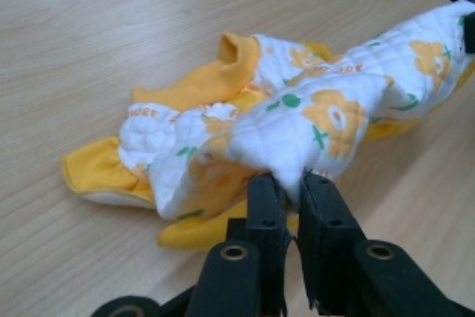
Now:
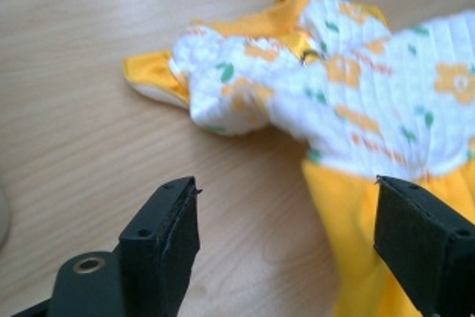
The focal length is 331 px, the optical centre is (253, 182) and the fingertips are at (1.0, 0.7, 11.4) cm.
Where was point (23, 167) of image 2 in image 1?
out of view
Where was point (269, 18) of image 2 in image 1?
[221, 80]
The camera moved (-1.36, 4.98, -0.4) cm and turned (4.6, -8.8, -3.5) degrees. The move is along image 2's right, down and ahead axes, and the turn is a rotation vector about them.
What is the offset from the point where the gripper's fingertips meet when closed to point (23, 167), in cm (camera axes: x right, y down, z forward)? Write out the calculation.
Match in image 1: out of view, so can't triangulate
Depth ≈ 19.1 cm
Right of the camera = (x − centre x) × depth ÷ focal length = (23 − 253) × 19.1 ÷ 331 = -13.3 cm
Down from the camera = (y − centre y) × depth ÷ focal length = (167 − 182) × 19.1 ÷ 331 = -0.9 cm
Offset = (right, down, depth) − fingertips = (-13.3, -0.9, 19.1) − (1.0, 0.7, 11.4) = (-14.3, -1.6, 7.7) cm
Would the fingertips close on that exact spot? no
